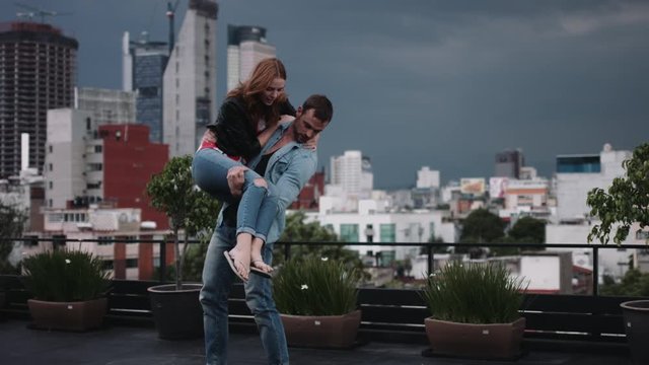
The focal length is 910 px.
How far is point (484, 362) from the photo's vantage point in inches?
235

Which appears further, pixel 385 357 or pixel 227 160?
pixel 385 357

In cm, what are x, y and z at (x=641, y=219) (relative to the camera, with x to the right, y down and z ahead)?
(203, 24, 581)

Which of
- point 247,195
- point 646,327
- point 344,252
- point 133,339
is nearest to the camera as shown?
point 247,195

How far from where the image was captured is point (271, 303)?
405 centimetres

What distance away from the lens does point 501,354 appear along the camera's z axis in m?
6.01

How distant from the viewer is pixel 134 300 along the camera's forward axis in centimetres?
803

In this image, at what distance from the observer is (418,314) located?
22.7ft

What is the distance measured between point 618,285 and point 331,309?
59462 mm

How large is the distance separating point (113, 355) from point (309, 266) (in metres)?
1.53

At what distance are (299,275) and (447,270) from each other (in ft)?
3.68

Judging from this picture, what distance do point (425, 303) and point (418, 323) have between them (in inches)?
8.8

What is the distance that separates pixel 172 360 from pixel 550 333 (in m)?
2.68

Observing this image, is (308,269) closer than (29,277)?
Yes

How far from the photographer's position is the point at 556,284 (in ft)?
222

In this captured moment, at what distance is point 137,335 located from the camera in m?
7.41

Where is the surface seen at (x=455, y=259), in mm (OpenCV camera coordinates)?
(918, 535, 6340)

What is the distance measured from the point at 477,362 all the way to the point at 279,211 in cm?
253

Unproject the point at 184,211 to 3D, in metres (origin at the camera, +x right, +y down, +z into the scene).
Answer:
(-1.19, 0.24, 7.68)

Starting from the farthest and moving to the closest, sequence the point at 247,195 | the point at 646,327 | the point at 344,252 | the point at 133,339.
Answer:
the point at 344,252
the point at 133,339
the point at 646,327
the point at 247,195

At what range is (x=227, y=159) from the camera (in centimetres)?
399

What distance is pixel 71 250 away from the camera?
25.3ft

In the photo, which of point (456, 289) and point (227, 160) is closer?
point (227, 160)
